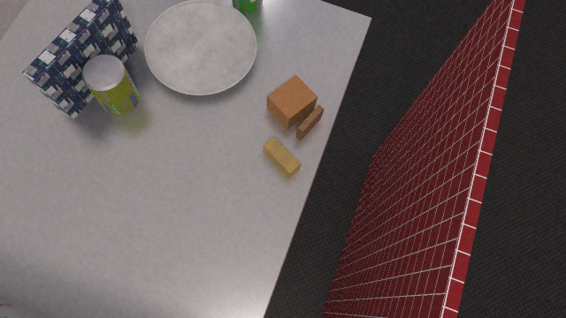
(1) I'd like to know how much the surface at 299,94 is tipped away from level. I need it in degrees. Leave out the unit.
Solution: 0
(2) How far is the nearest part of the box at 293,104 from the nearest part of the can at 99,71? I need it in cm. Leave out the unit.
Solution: 25
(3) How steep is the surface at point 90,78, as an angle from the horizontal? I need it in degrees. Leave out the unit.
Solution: 1
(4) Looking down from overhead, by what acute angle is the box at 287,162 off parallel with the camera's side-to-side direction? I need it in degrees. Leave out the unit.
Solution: 47
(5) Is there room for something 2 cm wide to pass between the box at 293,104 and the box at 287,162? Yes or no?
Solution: yes
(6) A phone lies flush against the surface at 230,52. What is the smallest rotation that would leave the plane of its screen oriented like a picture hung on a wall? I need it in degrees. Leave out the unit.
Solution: 90
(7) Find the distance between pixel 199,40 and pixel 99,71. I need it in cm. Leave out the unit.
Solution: 23
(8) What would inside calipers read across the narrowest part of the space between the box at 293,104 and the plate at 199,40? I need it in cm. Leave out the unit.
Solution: 7
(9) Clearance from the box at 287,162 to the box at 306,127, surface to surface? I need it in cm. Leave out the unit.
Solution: 4
